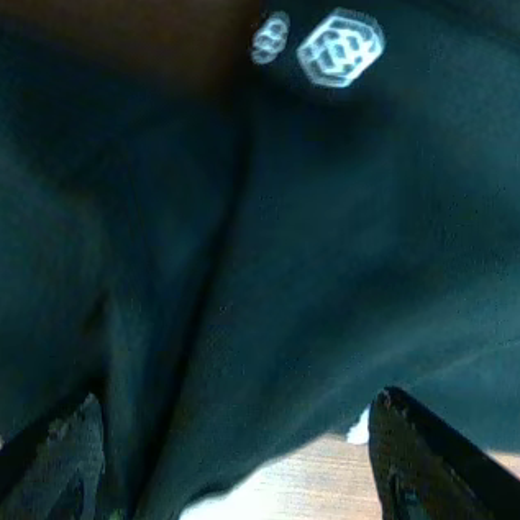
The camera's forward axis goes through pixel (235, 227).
Hey, could you tell me where the white logo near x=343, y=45 sits relative to the gripper camera? Give me x, y, z in centimeters, with the axes defined as x forward, y left, z up.
(15.8, -3.2, 5.4)
